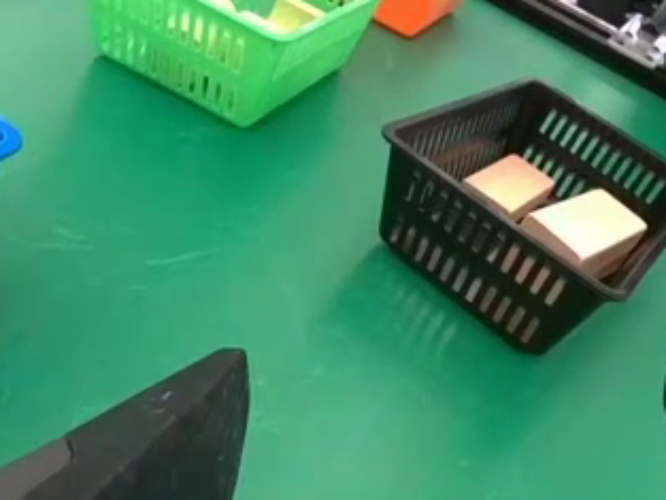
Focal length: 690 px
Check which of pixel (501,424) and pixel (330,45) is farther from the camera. pixel (330,45)
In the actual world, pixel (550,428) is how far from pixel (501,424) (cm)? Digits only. 2.1
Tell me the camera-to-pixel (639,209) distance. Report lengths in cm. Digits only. 35.4
